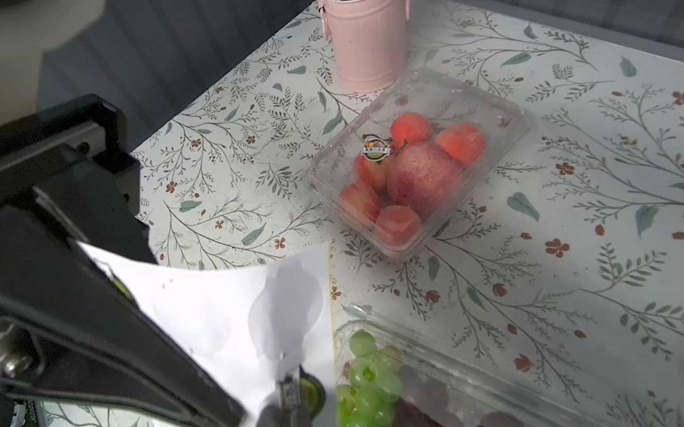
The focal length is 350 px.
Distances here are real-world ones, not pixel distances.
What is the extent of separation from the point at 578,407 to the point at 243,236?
32.4cm

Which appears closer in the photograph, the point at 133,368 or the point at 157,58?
the point at 133,368

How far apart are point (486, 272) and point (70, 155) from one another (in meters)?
0.321

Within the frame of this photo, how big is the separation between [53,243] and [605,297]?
14.25 inches

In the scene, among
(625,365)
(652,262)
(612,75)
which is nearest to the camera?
(625,365)

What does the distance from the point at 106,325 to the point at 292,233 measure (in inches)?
12.26

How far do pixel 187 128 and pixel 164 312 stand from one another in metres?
0.504

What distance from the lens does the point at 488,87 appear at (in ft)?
1.470

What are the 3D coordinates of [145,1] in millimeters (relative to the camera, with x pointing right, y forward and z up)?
(-295, 500, 296)

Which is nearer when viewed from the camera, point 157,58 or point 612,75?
point 612,75

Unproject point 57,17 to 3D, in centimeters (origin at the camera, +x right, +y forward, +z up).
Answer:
(-5.1, 5.7, 3.3)

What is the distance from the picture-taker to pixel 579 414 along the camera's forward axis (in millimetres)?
269

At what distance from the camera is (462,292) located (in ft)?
1.071

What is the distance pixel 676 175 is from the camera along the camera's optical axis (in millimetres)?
353

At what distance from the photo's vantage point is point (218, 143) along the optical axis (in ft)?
1.600

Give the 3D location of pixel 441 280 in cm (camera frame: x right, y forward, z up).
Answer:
(8.7, 33.5, -5.7)

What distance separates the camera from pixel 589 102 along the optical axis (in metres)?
0.410

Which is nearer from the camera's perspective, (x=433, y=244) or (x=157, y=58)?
(x=433, y=244)

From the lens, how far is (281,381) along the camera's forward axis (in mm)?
88

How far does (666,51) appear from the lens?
42.8 centimetres

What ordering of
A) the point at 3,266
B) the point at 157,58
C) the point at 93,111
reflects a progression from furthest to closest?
the point at 157,58, the point at 93,111, the point at 3,266

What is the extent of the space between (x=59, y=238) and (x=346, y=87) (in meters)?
0.450

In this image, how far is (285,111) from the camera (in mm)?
496
